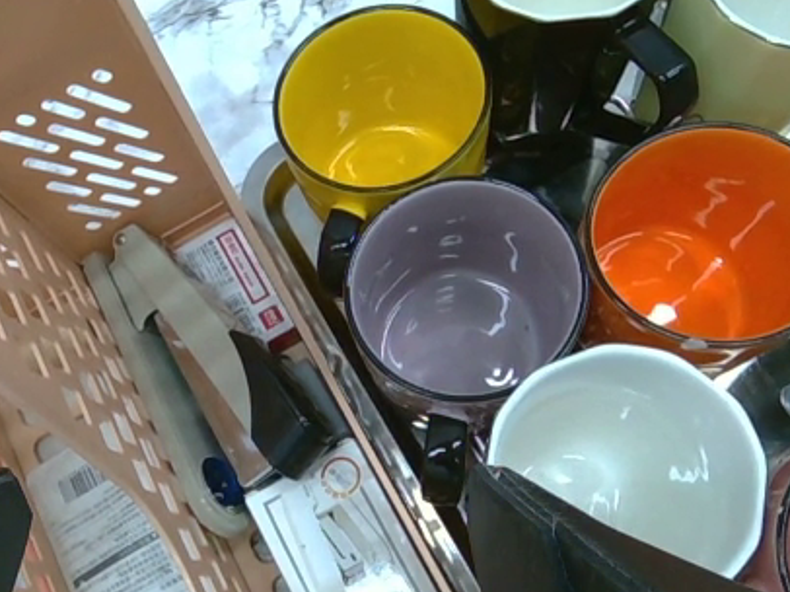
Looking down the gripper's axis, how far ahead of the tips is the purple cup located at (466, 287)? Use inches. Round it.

~7 inches

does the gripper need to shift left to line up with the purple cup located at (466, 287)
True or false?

false

